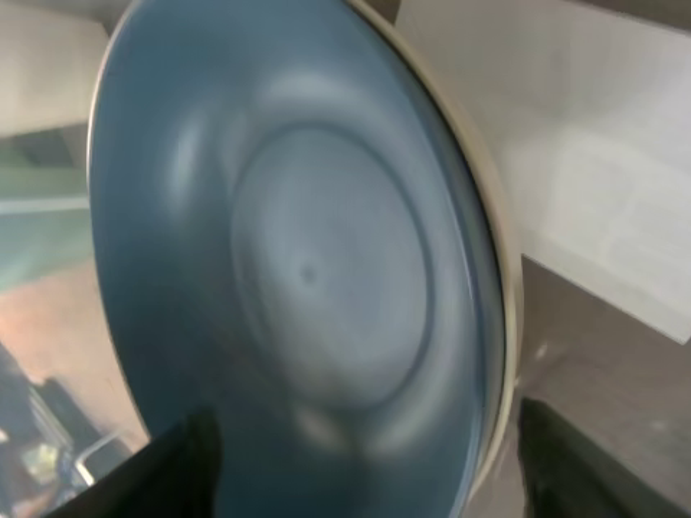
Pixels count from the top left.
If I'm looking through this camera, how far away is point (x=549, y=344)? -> About 157mm.
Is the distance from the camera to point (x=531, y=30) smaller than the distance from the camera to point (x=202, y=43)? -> Yes.
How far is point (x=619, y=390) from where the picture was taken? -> About 147mm.
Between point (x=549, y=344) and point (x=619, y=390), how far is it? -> About 25mm.
